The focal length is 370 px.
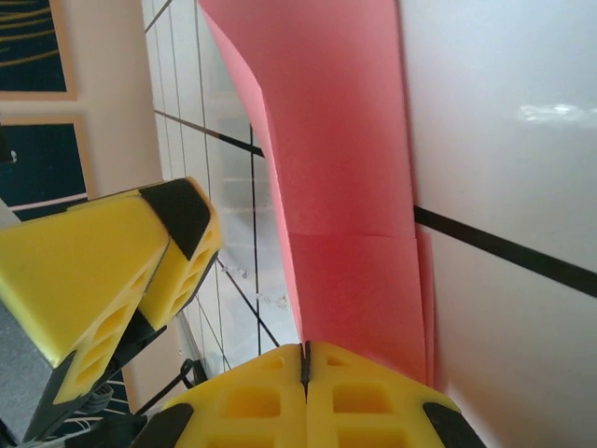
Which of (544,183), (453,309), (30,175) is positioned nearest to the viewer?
(544,183)

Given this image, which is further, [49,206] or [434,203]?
[49,206]

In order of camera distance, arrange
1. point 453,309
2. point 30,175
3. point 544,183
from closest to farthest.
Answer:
point 544,183 → point 453,309 → point 30,175

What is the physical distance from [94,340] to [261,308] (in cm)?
12.4

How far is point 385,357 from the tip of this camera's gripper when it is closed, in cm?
2.1

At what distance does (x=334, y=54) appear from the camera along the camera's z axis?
89 millimetres

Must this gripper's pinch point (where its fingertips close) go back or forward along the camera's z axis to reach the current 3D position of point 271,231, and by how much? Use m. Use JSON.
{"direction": "forward", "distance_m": 0.087}

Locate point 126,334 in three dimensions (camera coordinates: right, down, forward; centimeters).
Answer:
(-6.6, 4.1, 14.1)

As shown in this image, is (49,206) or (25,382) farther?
(49,206)

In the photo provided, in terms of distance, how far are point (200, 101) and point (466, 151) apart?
0.237 meters

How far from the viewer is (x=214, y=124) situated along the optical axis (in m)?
0.246

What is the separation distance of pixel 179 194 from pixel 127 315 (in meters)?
0.039

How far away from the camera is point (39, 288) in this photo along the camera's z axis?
84mm

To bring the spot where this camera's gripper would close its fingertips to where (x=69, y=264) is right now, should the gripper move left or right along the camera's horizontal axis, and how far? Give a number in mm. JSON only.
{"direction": "left", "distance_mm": 56}

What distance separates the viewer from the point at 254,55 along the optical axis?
0.088 metres

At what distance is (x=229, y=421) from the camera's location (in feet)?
0.191

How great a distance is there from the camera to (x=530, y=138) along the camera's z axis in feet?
0.205

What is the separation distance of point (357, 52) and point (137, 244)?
0.072 m

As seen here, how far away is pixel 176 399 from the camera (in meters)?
0.066

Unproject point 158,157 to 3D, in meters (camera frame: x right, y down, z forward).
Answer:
(-0.223, -0.112, 0.584)

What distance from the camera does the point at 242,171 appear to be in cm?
20.8

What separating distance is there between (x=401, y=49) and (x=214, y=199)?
0.214 m

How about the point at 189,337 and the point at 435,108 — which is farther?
the point at 189,337

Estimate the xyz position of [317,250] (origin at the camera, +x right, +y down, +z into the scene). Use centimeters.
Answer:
(0.5, 0.6, 9.4)

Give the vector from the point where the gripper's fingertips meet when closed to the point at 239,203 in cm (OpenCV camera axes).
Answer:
(-3.7, -4.9, 12.8)

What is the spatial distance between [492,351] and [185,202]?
0.303ft

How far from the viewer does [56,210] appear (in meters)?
0.557
